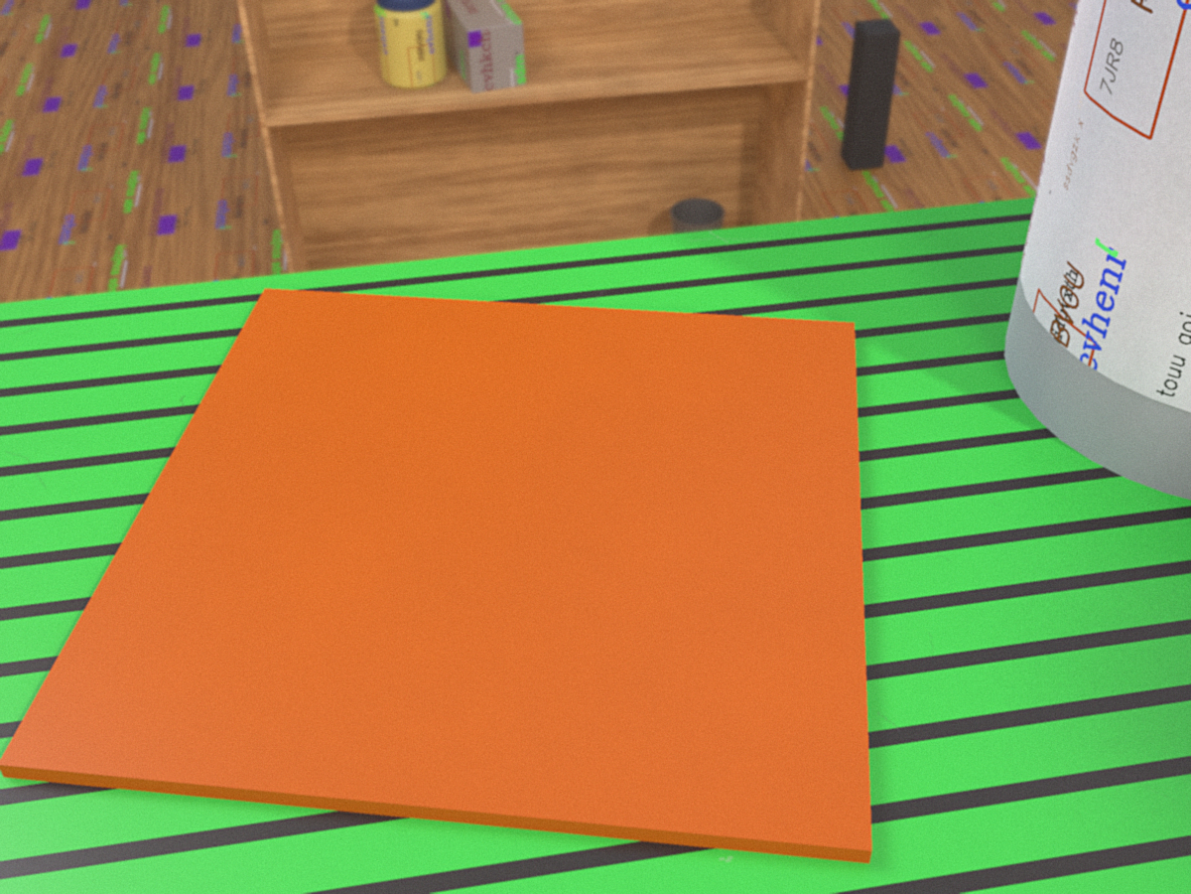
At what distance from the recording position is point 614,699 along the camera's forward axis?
0.550 ft

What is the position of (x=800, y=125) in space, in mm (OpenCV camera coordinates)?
(240, -376, 1590)

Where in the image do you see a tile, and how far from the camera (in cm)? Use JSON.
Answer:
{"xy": [494, 580], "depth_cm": 18.4}

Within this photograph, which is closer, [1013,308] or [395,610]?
[395,610]

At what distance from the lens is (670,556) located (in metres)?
0.187

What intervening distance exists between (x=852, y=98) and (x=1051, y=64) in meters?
0.528

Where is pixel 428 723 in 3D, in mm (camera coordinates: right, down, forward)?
(-20, 34, 165)

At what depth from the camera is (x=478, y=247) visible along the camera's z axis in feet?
5.997

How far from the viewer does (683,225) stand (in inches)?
68.21

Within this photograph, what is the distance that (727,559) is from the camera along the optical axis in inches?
7.32

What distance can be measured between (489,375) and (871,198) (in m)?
1.805

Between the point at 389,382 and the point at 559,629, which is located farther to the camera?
the point at 389,382

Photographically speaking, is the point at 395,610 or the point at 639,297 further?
the point at 639,297

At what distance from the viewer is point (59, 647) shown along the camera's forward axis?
7.05 inches

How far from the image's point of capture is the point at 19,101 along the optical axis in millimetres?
2225

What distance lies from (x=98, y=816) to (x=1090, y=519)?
5.42 inches

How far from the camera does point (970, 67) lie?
226.7 centimetres

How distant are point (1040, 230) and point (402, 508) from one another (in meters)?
0.103
